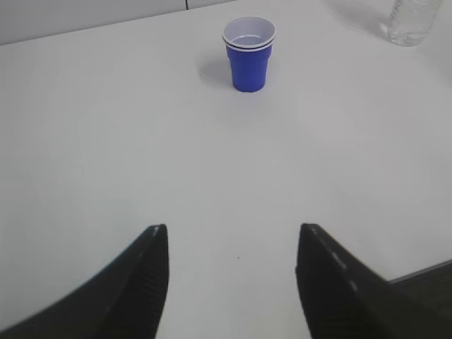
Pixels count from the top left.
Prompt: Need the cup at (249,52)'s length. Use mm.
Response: approximately 105 millimetres

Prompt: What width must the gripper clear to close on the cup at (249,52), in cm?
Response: approximately 6.0 centimetres

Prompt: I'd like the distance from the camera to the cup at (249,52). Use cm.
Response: approximately 45.5 centimetres

